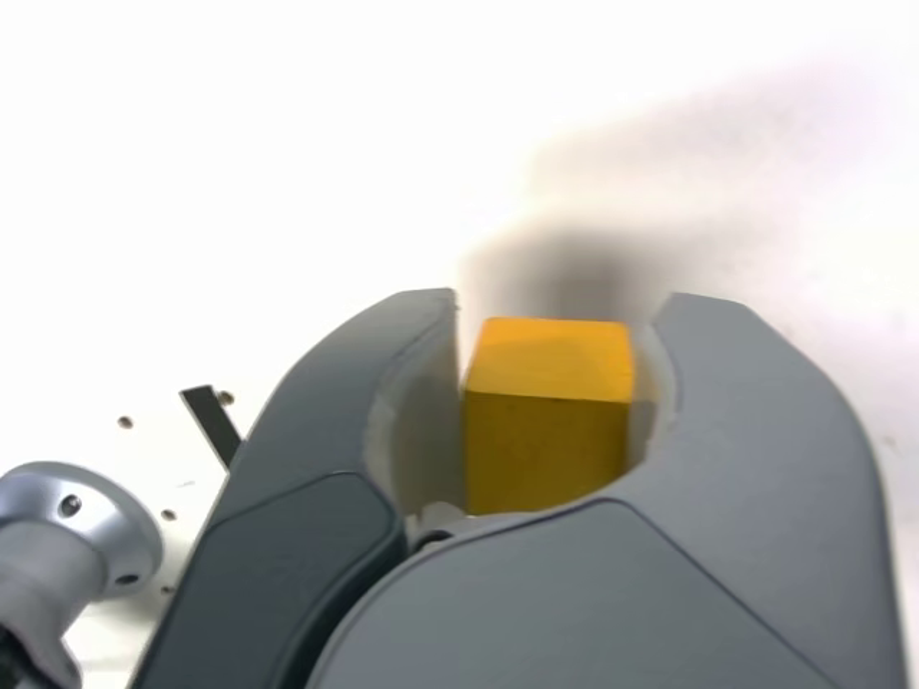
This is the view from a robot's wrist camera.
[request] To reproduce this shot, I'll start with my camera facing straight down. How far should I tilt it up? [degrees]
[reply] 27°
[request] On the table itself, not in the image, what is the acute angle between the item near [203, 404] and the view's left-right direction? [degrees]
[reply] 72°
